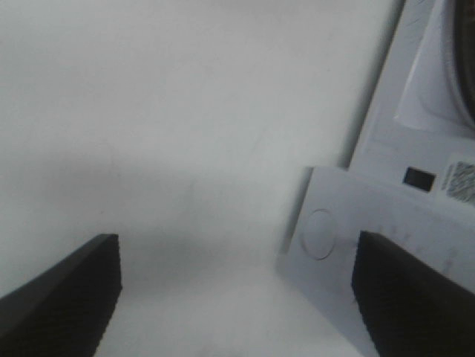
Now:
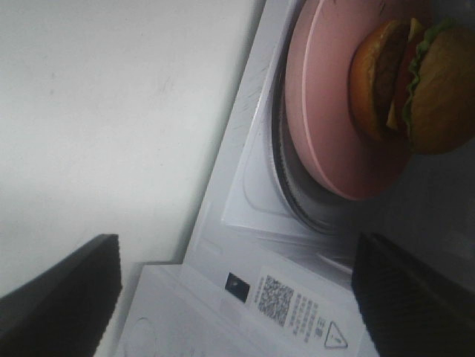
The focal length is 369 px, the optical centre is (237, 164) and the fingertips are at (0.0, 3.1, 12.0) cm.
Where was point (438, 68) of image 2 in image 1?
out of view
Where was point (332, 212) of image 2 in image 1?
out of view
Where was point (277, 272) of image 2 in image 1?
[471, 157]
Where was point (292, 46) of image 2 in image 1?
out of view
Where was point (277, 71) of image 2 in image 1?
out of view
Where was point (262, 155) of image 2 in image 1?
[438, 53]
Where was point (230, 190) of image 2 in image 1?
[405, 88]
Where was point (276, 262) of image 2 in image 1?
[469, 147]
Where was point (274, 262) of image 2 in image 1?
[466, 148]
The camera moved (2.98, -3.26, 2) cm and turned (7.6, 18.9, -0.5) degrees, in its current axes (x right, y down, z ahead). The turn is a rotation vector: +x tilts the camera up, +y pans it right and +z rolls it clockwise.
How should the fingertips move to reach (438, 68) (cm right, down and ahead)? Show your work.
Match in image 1: out of view, so can't triangulate
Depth by eye ~ 27.5 cm
Right of the camera ~ 14.7 cm
Down from the camera ~ -7.0 cm
From the fingertips = (right, down, depth) - fingertips = (14.7, -7.0, 27.5) - (0.0, 3.1, 12.0) = (14.7, -10.1, 15.5) cm
If I closed now, would that point be between the fingertips? no
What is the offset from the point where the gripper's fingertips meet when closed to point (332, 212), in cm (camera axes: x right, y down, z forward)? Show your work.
Match in image 1: out of view, so can't triangulate
Depth by eye ~ 35.8 cm
Right of the camera = (x - centre x) * depth / focal length = (332 - 237) * 35.8 / 369 = 9.2 cm
Down from the camera = (y - centre y) * depth / focal length = (212 - 164) * 35.8 / 369 = 4.7 cm
From the fingertips = (right, down, depth) - fingertips = (9.2, 4.7, 35.8) - (0.0, 3.1, 12.0) = (9.2, 1.6, 23.8) cm
If I closed now, would that point be between the fingertips? no
